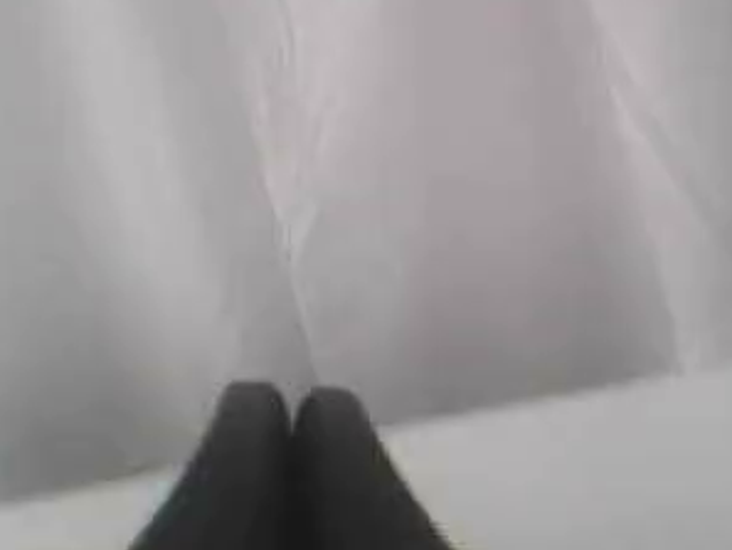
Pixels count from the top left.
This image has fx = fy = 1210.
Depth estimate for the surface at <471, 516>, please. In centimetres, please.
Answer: approx. 64.3 cm
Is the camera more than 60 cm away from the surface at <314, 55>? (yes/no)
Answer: yes
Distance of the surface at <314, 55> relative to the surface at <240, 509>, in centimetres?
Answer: approx. 74.8 cm
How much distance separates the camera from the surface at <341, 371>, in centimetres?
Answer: approx. 86.6 cm
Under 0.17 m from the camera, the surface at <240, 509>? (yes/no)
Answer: yes
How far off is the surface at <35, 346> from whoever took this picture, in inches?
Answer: approx. 33.8 in
